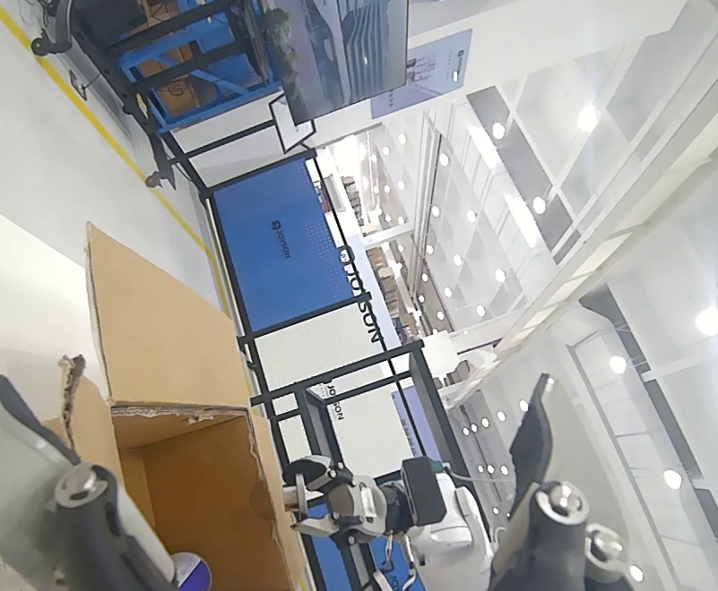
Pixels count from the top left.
Q: Estimate the distance that separates the box at [177, 384] and point [604, 365]. Report lengths in meters. Round it. Leave out the unit.
A: 6.0
Q: The box at [177, 384]: more than 0.61 m from the lens or not?
A: Nope
Q: If I'm looking through this camera, how far away is point [176, 409]? Report lengths in meters. Round it. Leave out the unit.
A: 0.3
Q: Distance from camera: which is greater, point [44, 341] or point [197, 205]?
A: point [197, 205]
